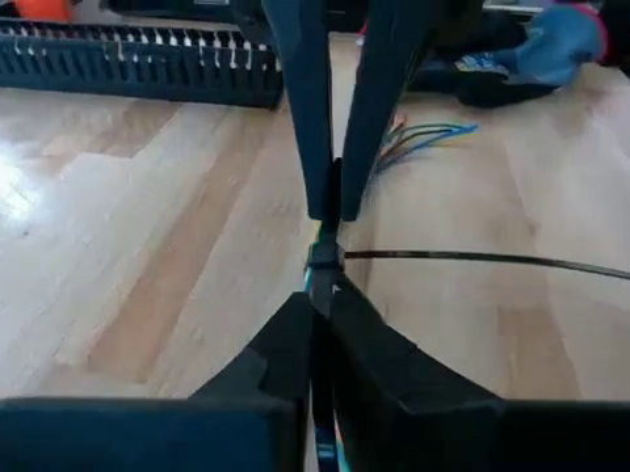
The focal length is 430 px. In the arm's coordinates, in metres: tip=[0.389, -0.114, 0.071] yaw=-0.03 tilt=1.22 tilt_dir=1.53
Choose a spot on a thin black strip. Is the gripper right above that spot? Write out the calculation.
Thin black strip: at (355, 255)
Spot straight below the gripper: (296, 448)
Gap right in the picture ≈ 0.036 m
Gap up in the picture ≈ 0.104 m
Picture right, in the arm's axes = (cos(yaw), sin(yaw)) = (cos(-0.03), sin(-0.03)) = (1.000, -0.030)
Picture up, in the arm's axes = (-sin(yaw), cos(yaw)) = (0.030, 1.000)
Move = gap right · picture right + gap up · picture up = 0.036 · (1.000, -0.030) + 0.104 · (0.030, 1.000) = (0.039, 0.103) m
New position = tip + move = (0.389, -0.114) + (0.039, 0.103) = (0.428, -0.011) m
Distance to move = √(0.039² + 0.103²) = 0.110 m
Lined up (within 0.02 m)? 0.110 ≥ 0.02, so no
